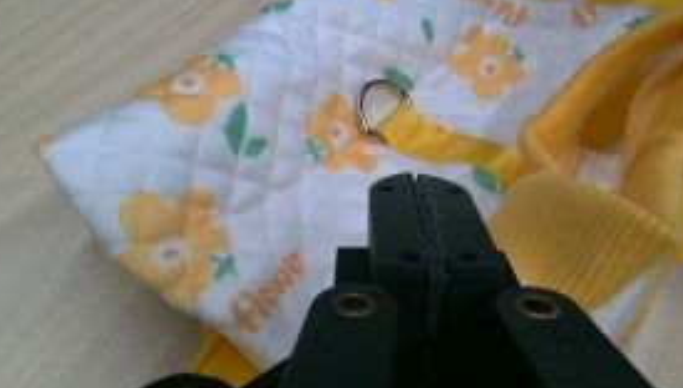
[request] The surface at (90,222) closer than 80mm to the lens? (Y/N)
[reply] N.
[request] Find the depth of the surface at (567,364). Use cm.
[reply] Around 6cm.
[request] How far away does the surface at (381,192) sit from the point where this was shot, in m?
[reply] Around 0.10m.
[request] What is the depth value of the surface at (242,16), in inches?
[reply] Around 9in.
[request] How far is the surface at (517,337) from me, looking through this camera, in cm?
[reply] Around 6cm.
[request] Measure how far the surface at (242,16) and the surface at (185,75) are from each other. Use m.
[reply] Around 0.08m.
